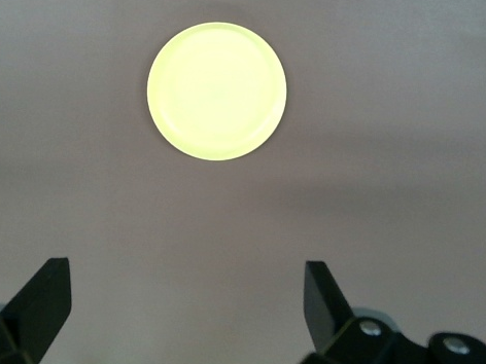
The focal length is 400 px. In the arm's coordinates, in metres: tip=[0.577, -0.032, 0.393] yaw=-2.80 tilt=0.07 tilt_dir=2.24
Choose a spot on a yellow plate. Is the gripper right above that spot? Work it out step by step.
Yellow plate: at (217, 90)
Spot straight below the gripper: (200, 117)
Gap right in the picture ≈ 0.024 m
Gap up in the picture ≈ 0.037 m
Picture right, in the arm's axes = (cos(yaw), sin(yaw)) = (cos(-2.80), sin(-2.80)) = (-0.942, -0.335)
Picture up, in the arm's axes = (-sin(yaw), cos(yaw)) = (0.335, -0.942)
Move = gap right * picture right + gap up * picture up = 0.024 * (-0.942, -0.335) + 0.037 * (0.335, -0.942) = (-0.010, -0.043) m
New position = tip + move = (0.577, -0.032) + (-0.010, -0.043) = (0.567, -0.075) m
Distance to move = sqrt((-0.010)^2 + (-0.043)^2) = 0.044 m
Lined up (within 0.02 m)? 0.044 >= 0.02, so no
